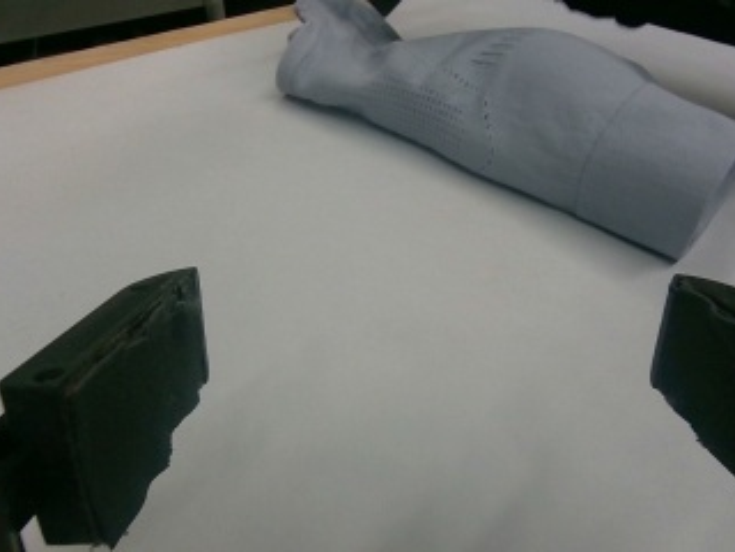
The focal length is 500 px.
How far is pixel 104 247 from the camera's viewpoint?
9.20 inches

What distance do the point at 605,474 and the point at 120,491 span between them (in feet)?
0.48

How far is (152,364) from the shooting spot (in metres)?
0.08

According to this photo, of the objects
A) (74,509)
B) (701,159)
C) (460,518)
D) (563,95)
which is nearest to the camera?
(74,509)

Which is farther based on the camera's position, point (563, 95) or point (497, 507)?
point (563, 95)

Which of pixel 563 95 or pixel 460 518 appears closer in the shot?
pixel 460 518

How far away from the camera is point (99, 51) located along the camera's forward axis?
45.6 centimetres

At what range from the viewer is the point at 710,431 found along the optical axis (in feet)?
0.25

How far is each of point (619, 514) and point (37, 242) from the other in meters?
0.26

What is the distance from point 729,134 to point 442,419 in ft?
0.62

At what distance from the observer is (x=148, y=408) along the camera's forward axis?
7.6 centimetres

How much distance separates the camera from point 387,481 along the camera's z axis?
15.6cm

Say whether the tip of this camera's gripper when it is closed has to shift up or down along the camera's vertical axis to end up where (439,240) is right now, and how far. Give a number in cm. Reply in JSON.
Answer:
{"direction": "up", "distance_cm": 2.5}

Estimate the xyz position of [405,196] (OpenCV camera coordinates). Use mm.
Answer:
(21, -43, 268)

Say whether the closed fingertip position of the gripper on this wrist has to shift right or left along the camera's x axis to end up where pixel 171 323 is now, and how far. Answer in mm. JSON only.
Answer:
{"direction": "left", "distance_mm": 45}

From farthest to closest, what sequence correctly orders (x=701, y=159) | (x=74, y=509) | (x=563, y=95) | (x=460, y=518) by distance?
1. (x=563, y=95)
2. (x=701, y=159)
3. (x=460, y=518)
4. (x=74, y=509)

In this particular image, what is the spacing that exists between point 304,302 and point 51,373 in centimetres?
14.8

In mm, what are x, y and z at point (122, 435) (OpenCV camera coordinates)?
(-34, 22, 70)

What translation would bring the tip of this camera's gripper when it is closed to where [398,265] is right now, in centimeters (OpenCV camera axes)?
(0.1, -1.2, 11.6)

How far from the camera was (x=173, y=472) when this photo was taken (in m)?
0.16

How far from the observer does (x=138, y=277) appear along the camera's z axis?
0.22m

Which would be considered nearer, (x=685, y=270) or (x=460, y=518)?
(x=460, y=518)

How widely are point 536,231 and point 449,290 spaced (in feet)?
0.21

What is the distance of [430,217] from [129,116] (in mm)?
213

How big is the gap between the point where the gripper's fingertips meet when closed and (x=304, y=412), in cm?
8.1

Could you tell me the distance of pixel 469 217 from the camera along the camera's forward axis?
25.6 cm

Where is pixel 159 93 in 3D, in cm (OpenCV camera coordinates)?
(-14.5, -12.8, 35.3)
